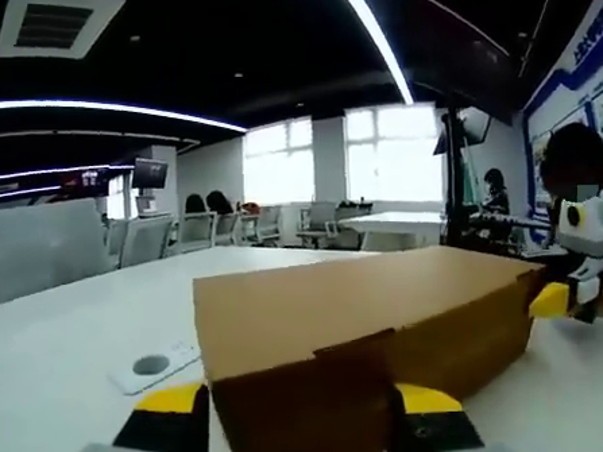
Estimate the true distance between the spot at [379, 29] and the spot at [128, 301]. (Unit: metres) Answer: 2.91m
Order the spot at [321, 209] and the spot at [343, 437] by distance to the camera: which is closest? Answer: The spot at [343, 437]
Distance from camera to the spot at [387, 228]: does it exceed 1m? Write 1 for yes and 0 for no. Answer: 1
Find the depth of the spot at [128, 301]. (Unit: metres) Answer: 0.43m
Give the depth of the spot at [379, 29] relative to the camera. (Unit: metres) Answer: 2.19m
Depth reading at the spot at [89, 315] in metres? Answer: 0.36m
